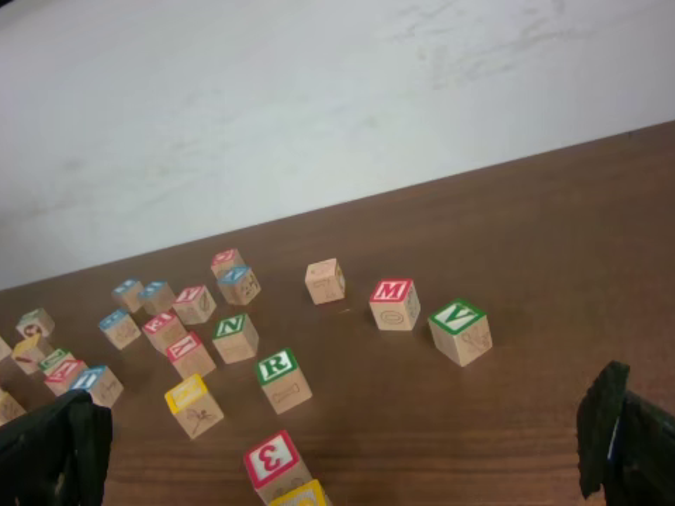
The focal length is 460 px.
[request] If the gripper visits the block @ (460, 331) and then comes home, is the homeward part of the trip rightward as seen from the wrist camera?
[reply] No
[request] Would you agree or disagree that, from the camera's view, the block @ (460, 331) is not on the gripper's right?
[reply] Disagree
